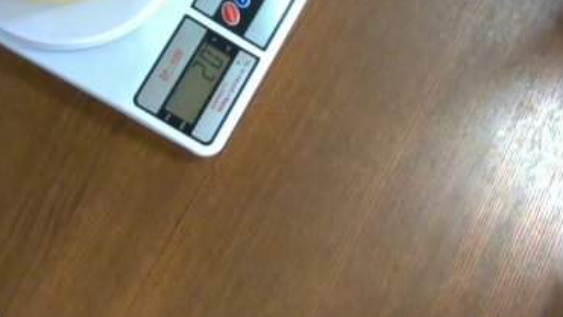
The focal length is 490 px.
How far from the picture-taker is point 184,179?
1.031ft

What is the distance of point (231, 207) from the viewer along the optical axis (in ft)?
1.034

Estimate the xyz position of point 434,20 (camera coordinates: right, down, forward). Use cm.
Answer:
(10.8, -9.8, 36.3)

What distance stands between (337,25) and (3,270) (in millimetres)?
273

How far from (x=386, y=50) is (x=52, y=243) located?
25.7cm

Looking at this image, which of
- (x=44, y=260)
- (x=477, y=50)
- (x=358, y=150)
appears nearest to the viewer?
(x=44, y=260)

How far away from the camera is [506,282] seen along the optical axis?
13.05 inches

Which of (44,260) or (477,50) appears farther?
(477,50)

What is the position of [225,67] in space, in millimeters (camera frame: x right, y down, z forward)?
(-36, -58, 315)

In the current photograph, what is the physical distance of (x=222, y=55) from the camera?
1.035ft

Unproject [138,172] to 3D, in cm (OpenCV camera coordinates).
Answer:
(-9.2, 0.9, 31.1)

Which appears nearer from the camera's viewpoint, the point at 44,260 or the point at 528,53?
the point at 44,260

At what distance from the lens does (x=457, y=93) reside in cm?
35.4

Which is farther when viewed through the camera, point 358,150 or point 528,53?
point 528,53

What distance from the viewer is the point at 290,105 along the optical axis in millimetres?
335

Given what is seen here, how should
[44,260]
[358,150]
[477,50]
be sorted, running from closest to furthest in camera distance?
1. [44,260]
2. [358,150]
3. [477,50]

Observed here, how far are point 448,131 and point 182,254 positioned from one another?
0.644 ft

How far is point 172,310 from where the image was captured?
0.297m

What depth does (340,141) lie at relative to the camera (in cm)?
33.5

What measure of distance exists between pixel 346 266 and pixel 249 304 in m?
0.066

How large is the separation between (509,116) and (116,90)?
0.265 metres

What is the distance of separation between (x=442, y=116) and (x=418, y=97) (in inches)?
0.81

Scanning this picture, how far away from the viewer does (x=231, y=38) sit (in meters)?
0.318
